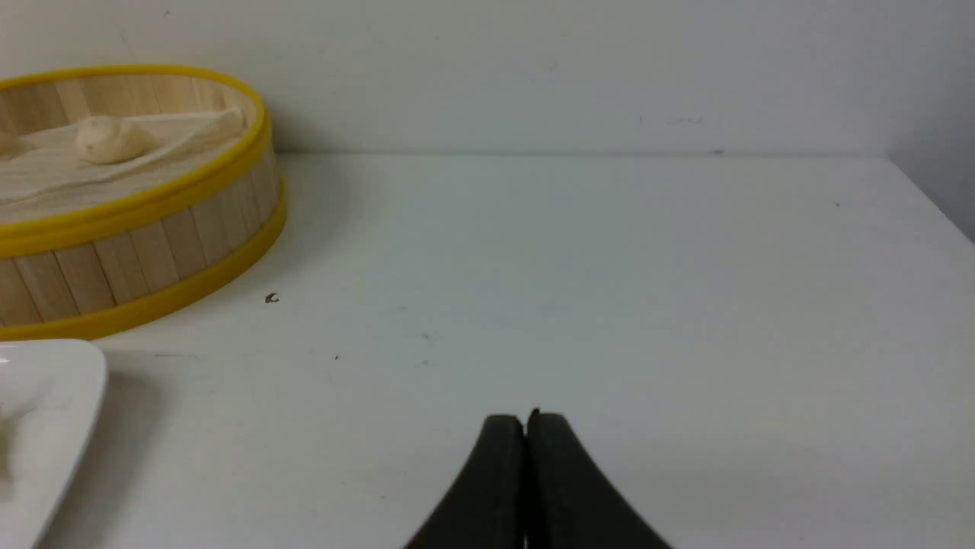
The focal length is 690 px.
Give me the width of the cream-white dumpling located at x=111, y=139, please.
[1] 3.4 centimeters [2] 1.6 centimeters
[1]
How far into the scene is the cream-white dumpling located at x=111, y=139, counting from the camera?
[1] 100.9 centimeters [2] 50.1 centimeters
[2]
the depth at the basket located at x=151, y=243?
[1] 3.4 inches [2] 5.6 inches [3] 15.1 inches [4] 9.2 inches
[3]
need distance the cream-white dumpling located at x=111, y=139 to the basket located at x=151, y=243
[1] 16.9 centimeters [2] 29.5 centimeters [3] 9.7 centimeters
[1]
